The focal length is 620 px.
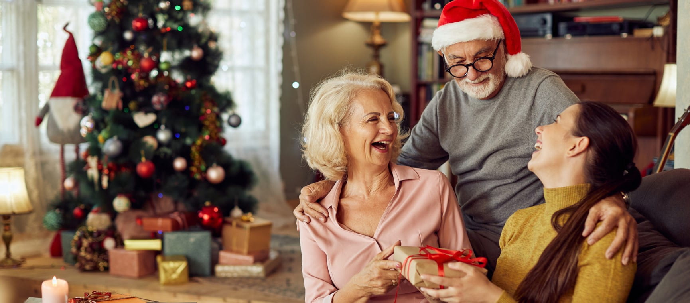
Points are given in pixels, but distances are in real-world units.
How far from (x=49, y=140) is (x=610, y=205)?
3.36 m

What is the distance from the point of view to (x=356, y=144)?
1.87m

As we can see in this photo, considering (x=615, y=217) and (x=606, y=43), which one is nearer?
(x=615, y=217)

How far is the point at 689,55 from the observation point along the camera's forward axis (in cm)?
234

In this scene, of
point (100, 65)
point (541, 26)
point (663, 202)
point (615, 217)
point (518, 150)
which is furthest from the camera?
point (541, 26)

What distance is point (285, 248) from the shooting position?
4.22 meters

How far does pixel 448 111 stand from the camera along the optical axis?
89.1 inches

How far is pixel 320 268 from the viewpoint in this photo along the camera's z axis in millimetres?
1803

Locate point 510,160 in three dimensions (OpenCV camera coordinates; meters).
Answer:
(0.56, 0.03, 2.09)

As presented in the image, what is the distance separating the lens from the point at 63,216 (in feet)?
12.2

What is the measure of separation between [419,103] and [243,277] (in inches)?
92.9

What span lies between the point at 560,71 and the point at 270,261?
2368 millimetres

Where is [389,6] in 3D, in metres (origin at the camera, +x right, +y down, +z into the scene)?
(0.38, -1.25, 5.34)

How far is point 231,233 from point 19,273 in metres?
1.19

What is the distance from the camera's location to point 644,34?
3.90 m

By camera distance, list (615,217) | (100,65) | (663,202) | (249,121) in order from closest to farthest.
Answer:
(615,217)
(663,202)
(100,65)
(249,121)

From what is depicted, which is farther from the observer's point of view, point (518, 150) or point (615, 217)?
point (518, 150)

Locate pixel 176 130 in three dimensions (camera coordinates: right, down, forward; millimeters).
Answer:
(-982, -122, 3625)

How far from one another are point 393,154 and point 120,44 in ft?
7.26

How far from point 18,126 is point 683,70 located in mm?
3813

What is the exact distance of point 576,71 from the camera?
13.8ft

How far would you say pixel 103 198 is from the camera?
361 cm

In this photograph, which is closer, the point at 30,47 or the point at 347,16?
the point at 30,47
